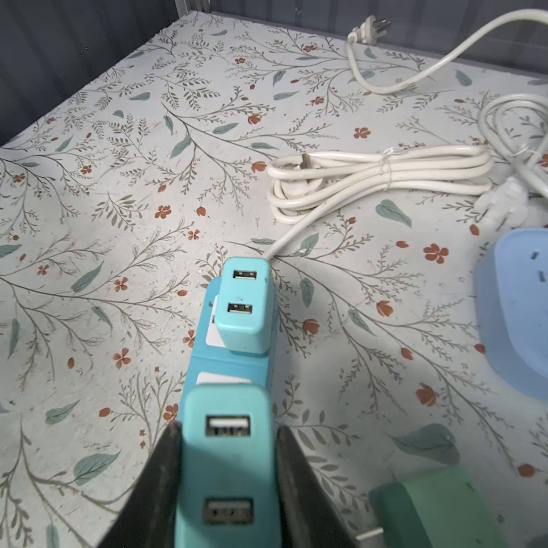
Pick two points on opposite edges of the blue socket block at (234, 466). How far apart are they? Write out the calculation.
Real span ~ 2.4 cm
Opposite edges: (181, 466), (274, 466)
Span in pixels = 274 - 181 = 93 px
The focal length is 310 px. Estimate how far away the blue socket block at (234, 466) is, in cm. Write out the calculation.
Depth = focal length * real span / span in pixels = 310 * 2.4 / 93 = 8.0 cm
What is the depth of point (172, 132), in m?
0.37
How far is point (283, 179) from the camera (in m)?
0.25
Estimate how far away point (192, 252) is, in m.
0.27
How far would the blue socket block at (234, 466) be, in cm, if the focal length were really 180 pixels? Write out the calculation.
Depth = focal length * real span / span in pixels = 180 * 2.4 / 93 = 4.6 cm
